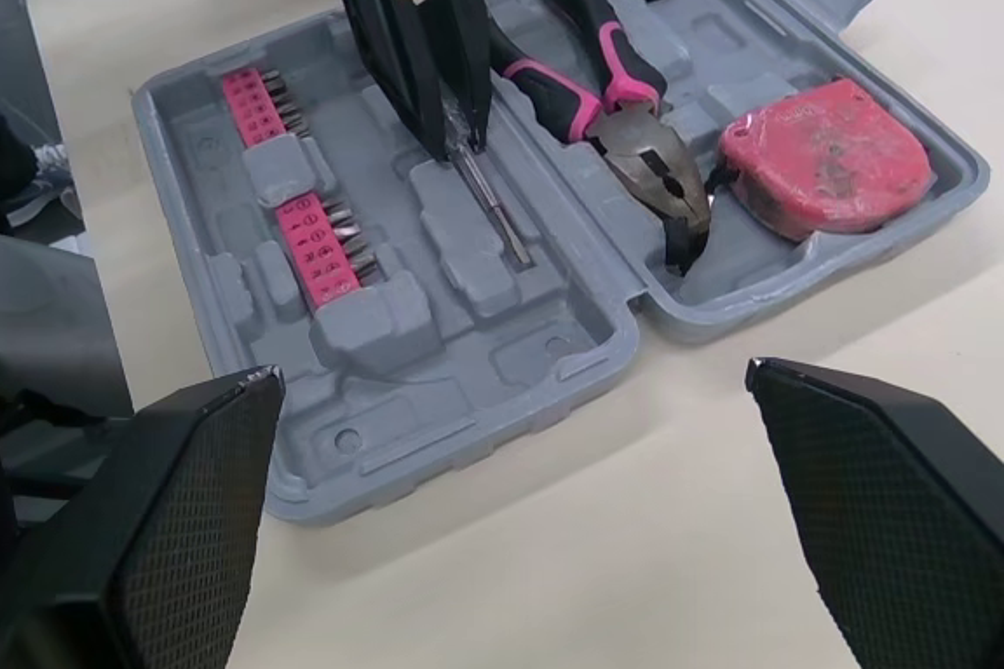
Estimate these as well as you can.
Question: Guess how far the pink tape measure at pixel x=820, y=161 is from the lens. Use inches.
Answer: 8.8 inches

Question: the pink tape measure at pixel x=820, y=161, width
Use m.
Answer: 0.059 meters

